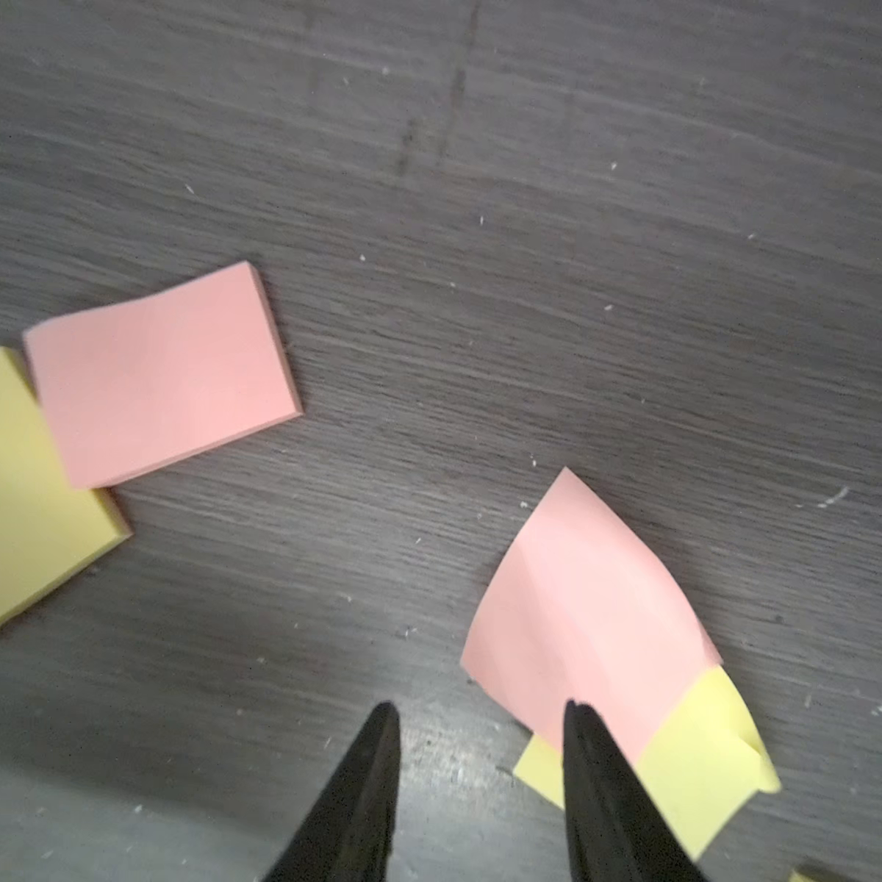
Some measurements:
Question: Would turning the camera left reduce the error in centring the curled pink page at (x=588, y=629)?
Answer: No.

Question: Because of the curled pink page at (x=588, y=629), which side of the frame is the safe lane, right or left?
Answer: Left.

